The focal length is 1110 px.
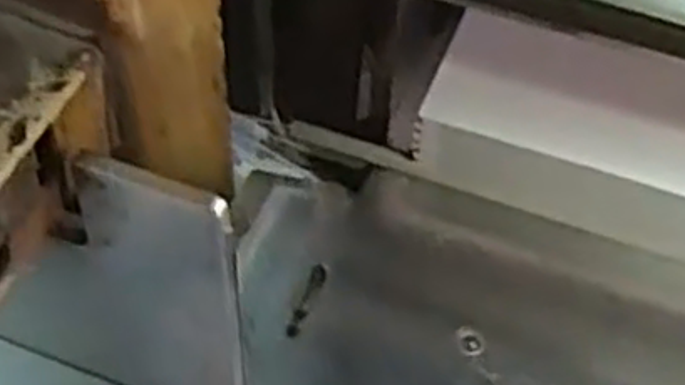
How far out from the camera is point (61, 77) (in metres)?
0.385

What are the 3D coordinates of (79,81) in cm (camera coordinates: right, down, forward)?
(-9.3, -3.9, 38.7)

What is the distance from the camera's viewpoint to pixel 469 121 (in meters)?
0.576

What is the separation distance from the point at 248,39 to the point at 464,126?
121 mm

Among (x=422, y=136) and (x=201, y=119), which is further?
(x=422, y=136)

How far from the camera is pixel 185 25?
440mm

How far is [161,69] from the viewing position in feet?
1.438

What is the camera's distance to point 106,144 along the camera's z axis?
427 mm

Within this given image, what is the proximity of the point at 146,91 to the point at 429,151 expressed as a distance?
19.9 cm

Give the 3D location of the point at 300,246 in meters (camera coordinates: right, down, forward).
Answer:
(-0.020, 0.026, 0.522)

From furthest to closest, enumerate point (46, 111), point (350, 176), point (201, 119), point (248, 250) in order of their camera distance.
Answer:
point (350, 176)
point (201, 119)
point (248, 250)
point (46, 111)

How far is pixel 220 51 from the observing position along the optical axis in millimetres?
475

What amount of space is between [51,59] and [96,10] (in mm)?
24

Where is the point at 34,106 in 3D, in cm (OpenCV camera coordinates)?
(-10.6, -3.0, 37.8)

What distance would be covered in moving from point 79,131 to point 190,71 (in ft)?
0.218

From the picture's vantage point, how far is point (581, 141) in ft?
1.905

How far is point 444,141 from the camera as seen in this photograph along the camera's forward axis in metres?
0.581

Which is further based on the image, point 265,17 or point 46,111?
point 265,17

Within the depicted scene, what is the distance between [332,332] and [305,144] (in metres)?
0.110

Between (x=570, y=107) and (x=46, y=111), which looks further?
(x=570, y=107)

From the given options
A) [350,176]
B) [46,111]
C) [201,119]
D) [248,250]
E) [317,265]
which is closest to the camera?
[46,111]

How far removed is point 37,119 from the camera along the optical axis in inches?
14.80
